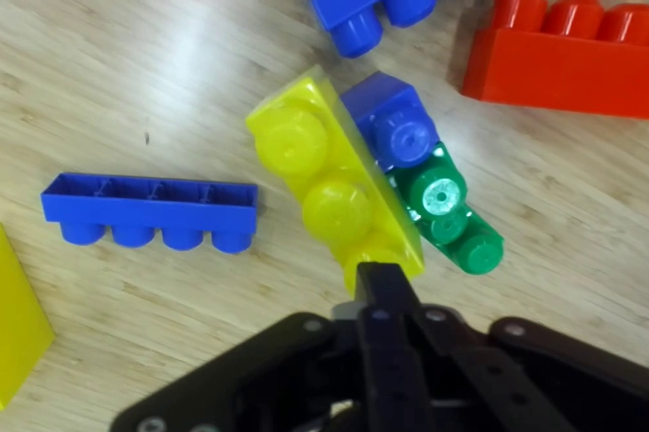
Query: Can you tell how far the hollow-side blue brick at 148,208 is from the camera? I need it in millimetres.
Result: ~301 millimetres.
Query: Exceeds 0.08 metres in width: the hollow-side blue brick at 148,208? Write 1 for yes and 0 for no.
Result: 0
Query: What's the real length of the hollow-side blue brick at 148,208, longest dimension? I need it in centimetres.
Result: ~12.9 centimetres.
